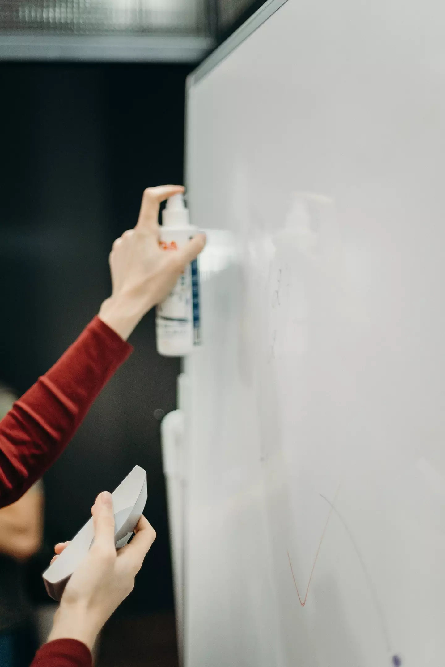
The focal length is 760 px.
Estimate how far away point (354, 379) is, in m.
0.57
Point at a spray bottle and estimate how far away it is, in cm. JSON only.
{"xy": [184, 290], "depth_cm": 91.1}
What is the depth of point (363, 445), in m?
0.57
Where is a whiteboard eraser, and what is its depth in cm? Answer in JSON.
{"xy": [84, 536], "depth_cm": 69.2}
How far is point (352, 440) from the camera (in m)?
0.58
